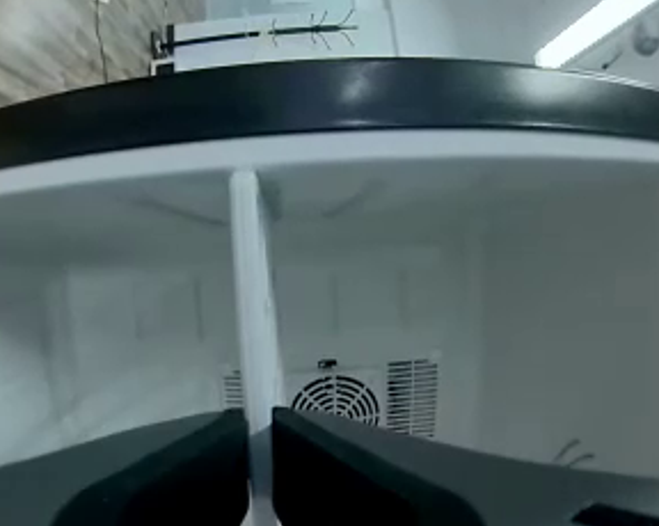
nearer the camera, pixel (138,56) or pixel (520,58):
pixel (138,56)
closest to lens, pixel (456,12) or pixel (149,5):
pixel (149,5)
viewer distance to pixel (179,60):
2.51 m
3D dist pixel (179,60) to pixel (282,5):
1.07 m
pixel (282,5) camera range:
2.64 m
pixel (156,37) camera range:
2.32 m
pixel (156,37) to pixel (520,58) dist:
3.08 m
